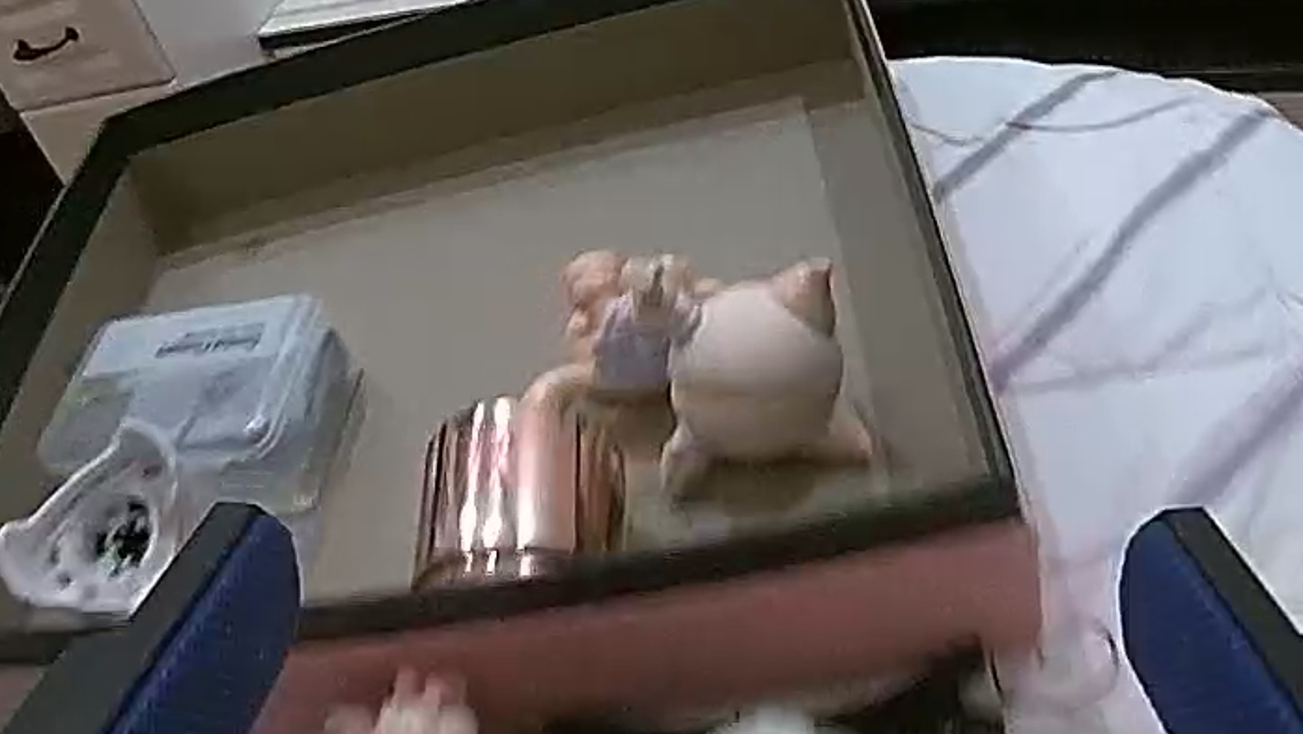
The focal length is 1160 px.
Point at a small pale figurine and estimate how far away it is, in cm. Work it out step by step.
Pixel: (760, 363)
Edges: (728, 287), (767, 462)
Size in pixels = √((767 - 728)² + (462 - 287)²) = 179 px
Physical size ≈ 4.1 cm
Distance from the camera = focal length · physical size / size in pixels = 1160 · 4.1 / 179 = 26.6 cm
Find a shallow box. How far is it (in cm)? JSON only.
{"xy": [699, 101], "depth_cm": 39.1}
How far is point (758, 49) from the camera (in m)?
0.39
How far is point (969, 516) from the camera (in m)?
0.19
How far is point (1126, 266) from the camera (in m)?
0.29
